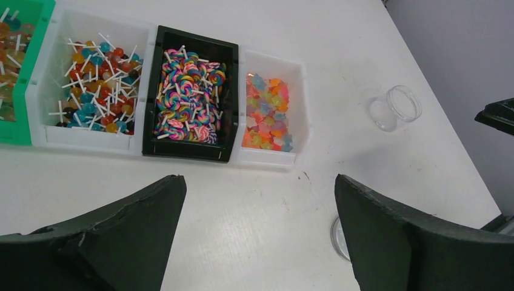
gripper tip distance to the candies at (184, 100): 293 mm
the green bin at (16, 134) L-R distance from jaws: 281 mm left
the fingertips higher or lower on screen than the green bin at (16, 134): lower
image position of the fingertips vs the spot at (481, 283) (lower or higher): higher
